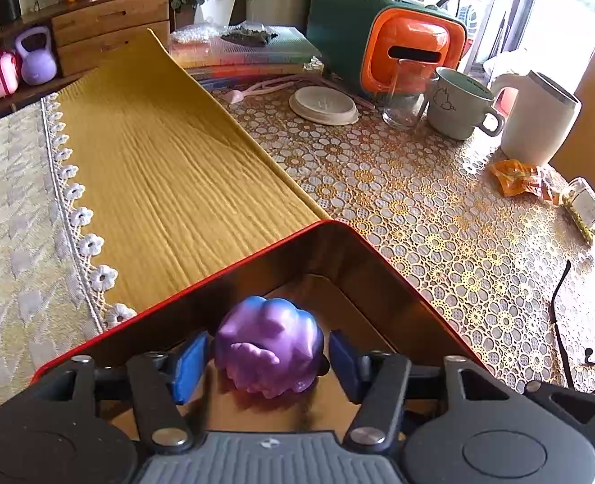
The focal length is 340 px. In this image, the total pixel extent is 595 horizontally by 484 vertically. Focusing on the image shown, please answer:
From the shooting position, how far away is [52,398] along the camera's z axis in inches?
2.52

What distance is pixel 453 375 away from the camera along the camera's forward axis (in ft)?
0.265

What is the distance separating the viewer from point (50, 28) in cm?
88.2

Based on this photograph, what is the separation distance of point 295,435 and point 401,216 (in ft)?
0.840

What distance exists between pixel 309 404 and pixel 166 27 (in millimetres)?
1526

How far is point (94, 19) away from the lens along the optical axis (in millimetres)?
959

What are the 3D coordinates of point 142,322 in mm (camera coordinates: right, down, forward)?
(-67, 35, 132)

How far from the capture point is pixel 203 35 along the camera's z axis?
383mm

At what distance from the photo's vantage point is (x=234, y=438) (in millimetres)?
58

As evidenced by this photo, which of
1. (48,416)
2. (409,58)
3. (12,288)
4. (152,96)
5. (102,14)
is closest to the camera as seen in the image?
(48,416)

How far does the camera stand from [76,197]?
0.247m

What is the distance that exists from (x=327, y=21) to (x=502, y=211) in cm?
32.0

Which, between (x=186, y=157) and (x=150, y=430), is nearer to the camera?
(x=150, y=430)

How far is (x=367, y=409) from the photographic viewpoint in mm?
69

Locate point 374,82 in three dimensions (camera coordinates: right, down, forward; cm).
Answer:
(10.0, -20.1, 38.5)

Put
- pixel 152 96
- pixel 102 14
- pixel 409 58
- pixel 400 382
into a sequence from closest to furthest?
pixel 400 382, pixel 152 96, pixel 409 58, pixel 102 14

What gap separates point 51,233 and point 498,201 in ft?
1.463

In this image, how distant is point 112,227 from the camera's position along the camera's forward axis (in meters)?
0.234

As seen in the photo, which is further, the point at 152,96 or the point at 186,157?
the point at 152,96

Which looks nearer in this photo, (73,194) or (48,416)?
(48,416)

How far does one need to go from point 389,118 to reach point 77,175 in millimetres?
356

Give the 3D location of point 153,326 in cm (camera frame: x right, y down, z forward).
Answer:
(-6.5, 3.8, 14.1)

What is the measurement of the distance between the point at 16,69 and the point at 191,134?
138.9 cm
